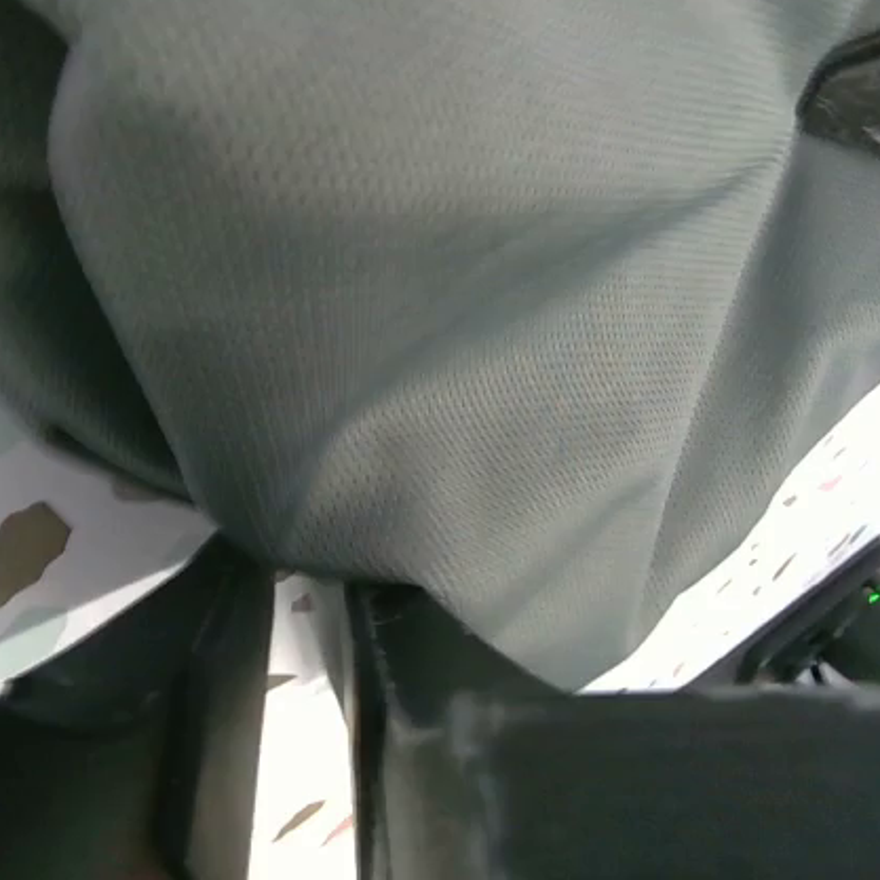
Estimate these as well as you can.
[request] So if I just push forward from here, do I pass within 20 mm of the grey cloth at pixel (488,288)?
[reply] No
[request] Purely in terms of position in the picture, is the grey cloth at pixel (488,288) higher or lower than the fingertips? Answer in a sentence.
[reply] In the picture, the grey cloth at pixel (488,288) appears higher than the fingertips.
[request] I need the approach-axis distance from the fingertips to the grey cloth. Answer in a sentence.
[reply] It's 10 mm.
